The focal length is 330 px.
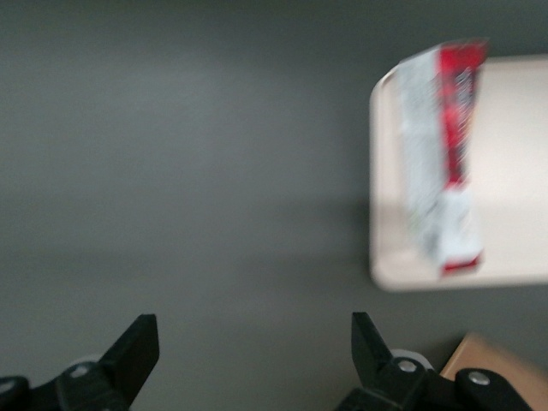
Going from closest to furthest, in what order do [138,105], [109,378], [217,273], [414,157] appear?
[109,378] → [414,157] → [138,105] → [217,273]

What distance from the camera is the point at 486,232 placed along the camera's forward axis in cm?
41.9

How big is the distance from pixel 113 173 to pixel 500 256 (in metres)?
0.500

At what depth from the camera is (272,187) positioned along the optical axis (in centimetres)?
41.0

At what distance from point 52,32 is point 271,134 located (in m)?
0.270

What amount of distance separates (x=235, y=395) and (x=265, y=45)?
0.464 m

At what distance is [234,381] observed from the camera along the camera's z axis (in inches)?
18.40

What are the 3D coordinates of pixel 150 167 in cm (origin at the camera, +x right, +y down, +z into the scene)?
(-15.4, -5.2, 40.4)

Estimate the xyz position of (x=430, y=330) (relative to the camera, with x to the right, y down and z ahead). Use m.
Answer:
(0.210, 0.164, 0.450)

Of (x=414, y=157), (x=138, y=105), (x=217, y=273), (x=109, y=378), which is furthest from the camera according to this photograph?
(x=217, y=273)

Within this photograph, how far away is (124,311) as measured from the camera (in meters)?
0.444

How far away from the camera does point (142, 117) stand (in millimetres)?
392

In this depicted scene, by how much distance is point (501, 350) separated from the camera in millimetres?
455

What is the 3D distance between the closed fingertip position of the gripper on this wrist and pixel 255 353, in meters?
0.329

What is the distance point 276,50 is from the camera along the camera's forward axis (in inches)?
14.85

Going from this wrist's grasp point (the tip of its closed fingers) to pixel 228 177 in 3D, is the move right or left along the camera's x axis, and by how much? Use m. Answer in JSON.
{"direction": "left", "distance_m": 0.047}

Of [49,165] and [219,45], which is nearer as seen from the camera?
[219,45]

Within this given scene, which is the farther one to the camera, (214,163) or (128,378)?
(214,163)

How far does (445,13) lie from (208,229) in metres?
0.373

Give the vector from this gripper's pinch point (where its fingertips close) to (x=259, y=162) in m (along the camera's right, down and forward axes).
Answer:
(-0.008, -0.110, 0.240)

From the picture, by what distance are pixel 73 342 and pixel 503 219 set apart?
59.1cm

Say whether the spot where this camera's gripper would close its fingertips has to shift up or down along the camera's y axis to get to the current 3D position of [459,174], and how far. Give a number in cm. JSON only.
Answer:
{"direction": "up", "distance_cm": 8.5}

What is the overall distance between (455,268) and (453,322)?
167mm

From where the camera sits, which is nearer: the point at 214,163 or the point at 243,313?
the point at 214,163

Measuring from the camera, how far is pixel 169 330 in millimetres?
450

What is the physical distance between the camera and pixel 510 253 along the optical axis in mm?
425

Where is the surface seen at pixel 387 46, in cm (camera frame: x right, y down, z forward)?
(12.7, -18.6, 37.7)
